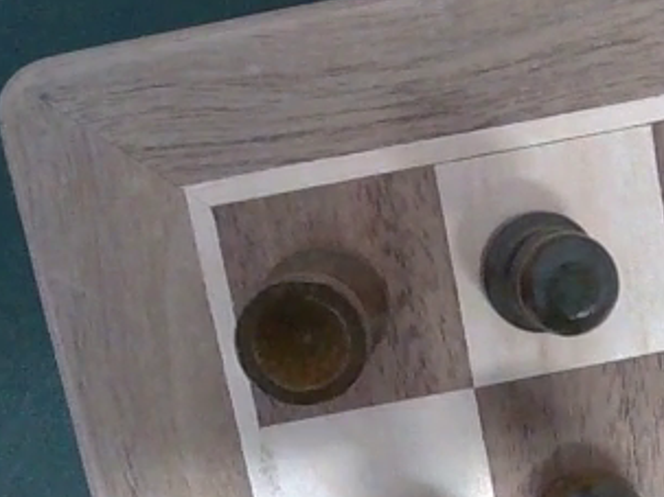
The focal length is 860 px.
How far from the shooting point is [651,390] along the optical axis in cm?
11.4

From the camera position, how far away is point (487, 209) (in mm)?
115

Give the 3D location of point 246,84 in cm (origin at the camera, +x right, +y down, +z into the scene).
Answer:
(-1.1, -2.1, 11.7)

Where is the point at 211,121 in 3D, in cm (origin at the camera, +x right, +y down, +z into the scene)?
(-1.5, -1.6, 11.7)

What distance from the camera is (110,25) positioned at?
0.142 metres

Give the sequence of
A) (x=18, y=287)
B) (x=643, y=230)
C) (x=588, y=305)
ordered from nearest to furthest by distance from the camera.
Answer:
(x=588, y=305)
(x=643, y=230)
(x=18, y=287)

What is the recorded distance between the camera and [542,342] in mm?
115

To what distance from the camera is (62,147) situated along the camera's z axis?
11.9cm

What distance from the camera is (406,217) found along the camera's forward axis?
0.379ft

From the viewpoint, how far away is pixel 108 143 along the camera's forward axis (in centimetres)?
11.9

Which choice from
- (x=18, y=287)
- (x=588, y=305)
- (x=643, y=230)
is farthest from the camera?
(x=18, y=287)

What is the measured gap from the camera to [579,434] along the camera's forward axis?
0.378ft

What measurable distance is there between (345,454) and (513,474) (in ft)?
0.078

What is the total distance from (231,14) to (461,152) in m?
0.048

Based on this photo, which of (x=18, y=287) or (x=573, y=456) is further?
(x=18, y=287)

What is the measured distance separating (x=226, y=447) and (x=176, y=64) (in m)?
0.052

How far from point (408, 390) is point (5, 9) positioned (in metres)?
0.087

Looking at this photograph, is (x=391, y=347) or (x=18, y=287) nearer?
(x=391, y=347)

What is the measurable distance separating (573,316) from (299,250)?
0.041 metres

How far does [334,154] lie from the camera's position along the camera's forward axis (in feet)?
0.381

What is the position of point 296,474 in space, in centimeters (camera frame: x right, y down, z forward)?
(-0.5, 3.1, 11.9)

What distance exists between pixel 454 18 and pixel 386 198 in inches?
0.98

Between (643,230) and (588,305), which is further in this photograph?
(643,230)
